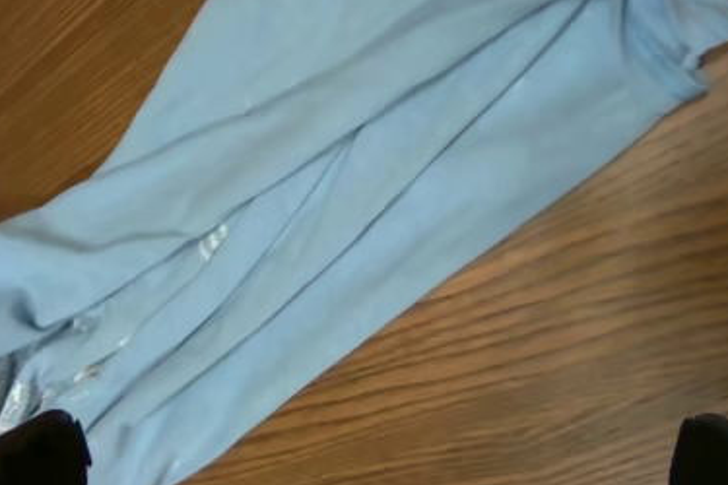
horizontal and vertical fingertip correction for the blue fabric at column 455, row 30: right: 1.2 inches / up: 1.2 inches
